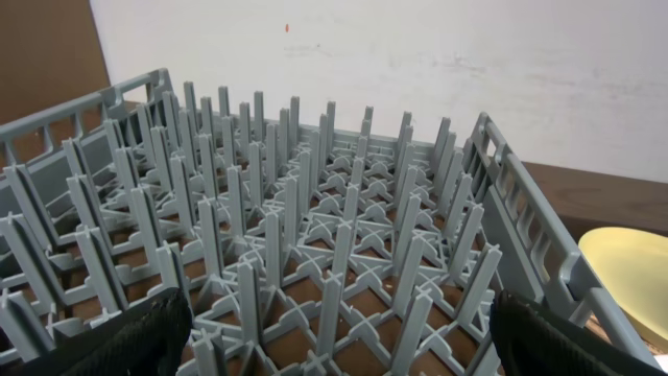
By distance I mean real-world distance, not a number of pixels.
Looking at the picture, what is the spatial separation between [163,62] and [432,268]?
57.9 centimetres

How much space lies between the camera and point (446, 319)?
28.2 cm

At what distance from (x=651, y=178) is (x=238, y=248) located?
676 mm

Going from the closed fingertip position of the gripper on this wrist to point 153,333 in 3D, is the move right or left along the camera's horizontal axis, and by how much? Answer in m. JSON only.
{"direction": "left", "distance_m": 0.042}

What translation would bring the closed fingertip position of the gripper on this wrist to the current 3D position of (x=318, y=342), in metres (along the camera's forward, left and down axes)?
(0.136, 0.011, 0.071)

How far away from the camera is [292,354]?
9.69 inches

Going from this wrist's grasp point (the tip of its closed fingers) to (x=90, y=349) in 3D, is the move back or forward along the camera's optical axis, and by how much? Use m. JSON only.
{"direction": "back", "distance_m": 0.035}

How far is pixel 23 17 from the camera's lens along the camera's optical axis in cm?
47.5

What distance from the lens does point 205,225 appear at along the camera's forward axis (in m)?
0.27

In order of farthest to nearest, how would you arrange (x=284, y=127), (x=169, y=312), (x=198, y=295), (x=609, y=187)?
(x=609, y=187)
(x=284, y=127)
(x=198, y=295)
(x=169, y=312)

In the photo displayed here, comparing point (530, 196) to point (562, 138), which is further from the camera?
point (562, 138)

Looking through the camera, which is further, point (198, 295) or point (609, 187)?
point (609, 187)

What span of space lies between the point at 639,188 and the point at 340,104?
1.664 feet

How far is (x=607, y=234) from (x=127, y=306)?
19.70 inches

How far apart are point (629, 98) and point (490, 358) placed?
521 millimetres

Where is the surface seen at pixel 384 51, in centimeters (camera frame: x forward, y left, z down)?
(53.8, -7.6, -21.8)

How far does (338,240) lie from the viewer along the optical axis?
10.31 inches

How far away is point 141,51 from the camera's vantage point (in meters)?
0.60

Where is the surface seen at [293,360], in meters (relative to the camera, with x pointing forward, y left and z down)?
(0.242, 0.031, 0.124)

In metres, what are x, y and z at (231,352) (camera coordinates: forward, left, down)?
(0.236, 0.074, 0.115)

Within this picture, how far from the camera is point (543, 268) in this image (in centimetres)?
26.3

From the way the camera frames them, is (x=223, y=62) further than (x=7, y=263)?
Yes

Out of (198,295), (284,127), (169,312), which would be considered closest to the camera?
(169,312)

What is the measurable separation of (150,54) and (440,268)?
1.981 feet

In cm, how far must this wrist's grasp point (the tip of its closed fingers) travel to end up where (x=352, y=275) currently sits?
22.6

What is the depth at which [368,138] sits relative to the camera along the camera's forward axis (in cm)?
49.5

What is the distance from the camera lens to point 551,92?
52.6 cm
